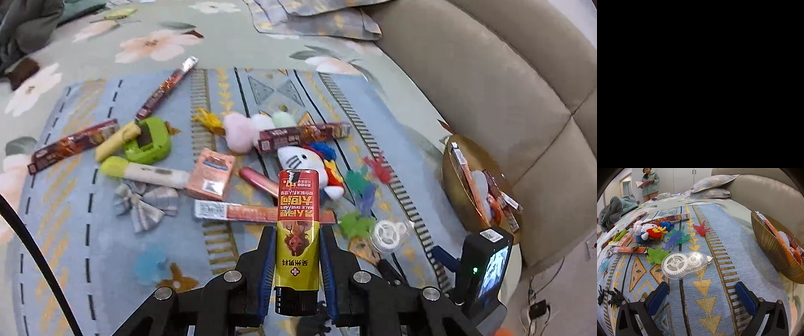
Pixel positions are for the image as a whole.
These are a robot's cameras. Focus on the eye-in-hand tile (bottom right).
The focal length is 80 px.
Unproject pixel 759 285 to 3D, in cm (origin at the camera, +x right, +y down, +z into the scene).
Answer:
(10.0, 4.5, 10.3)

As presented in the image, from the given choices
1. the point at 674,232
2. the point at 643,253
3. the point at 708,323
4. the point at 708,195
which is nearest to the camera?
the point at 708,323

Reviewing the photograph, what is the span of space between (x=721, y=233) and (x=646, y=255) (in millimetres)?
182

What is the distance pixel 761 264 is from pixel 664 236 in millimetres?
232

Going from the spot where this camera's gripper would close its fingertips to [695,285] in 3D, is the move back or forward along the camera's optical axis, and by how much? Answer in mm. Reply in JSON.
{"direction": "back", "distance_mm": 22}

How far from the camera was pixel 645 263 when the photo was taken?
127 mm

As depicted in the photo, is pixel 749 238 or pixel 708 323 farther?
pixel 749 238

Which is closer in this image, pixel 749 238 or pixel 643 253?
pixel 643 253

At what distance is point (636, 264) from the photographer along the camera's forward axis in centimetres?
12.5

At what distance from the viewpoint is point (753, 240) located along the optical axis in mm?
179

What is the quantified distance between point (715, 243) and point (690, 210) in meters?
0.243

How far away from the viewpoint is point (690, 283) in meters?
0.109

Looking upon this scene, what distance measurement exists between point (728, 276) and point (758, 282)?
5.8 centimetres

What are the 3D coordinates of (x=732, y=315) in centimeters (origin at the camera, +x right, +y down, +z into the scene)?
(4.1, 7.4, 7.9)

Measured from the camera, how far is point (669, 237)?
0.164m

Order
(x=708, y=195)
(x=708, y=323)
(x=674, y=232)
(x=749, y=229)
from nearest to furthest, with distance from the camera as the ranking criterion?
1. (x=708, y=323)
2. (x=674, y=232)
3. (x=749, y=229)
4. (x=708, y=195)

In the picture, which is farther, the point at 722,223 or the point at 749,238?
the point at 722,223

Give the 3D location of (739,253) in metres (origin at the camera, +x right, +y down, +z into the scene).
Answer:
(0.077, -0.010, 0.146)

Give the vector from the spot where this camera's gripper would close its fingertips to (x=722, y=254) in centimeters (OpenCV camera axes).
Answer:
(3.9, -4.6, 1.5)

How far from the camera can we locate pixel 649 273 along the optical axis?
116 millimetres

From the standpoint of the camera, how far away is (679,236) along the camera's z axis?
15.2 centimetres

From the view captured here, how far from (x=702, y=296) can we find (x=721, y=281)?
0.114 ft

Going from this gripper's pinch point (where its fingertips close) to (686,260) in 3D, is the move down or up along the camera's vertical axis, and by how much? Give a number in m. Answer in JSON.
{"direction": "up", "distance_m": 0.035}

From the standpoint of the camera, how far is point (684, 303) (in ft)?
0.297

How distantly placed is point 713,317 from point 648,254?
6.14 inches

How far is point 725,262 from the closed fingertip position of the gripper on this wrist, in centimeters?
5.2

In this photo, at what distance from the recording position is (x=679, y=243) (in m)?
0.162
